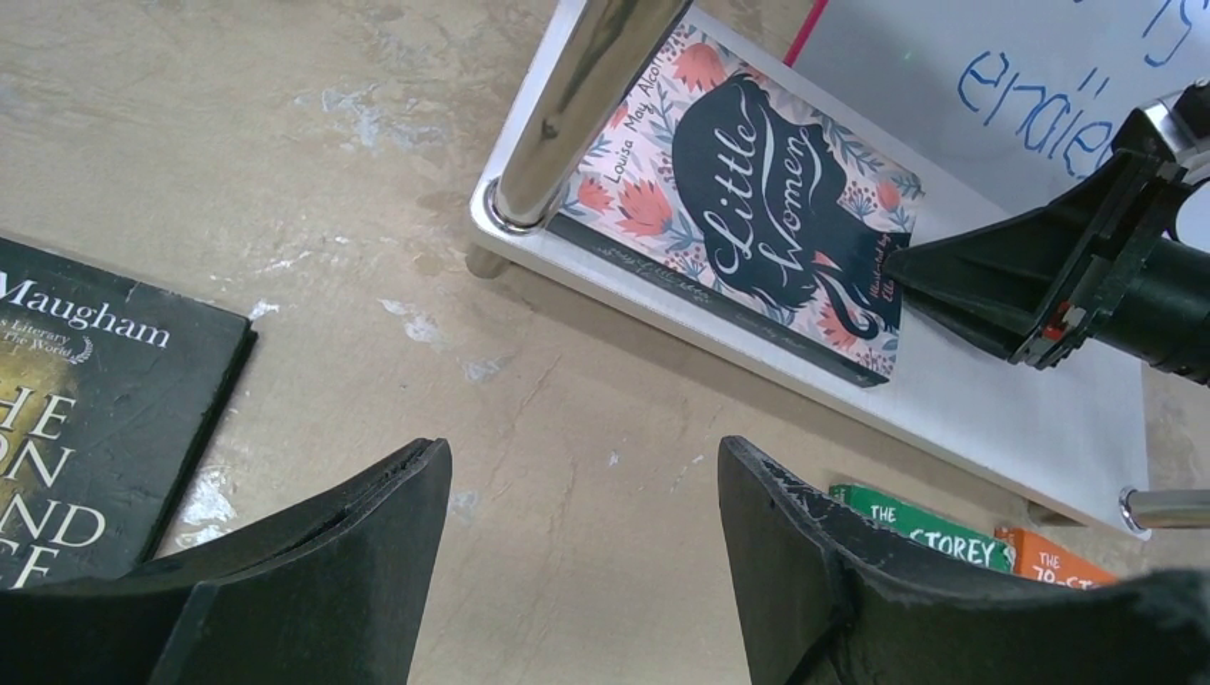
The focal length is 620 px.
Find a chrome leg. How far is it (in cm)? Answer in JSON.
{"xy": [585, 74], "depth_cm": 19.0}
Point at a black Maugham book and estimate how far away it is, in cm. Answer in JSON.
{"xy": [123, 356], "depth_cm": 24.6}
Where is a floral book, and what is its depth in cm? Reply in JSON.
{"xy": [736, 200], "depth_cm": 30.4}
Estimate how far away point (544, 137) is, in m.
0.22
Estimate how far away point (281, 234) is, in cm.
29.8
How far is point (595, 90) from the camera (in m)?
0.19
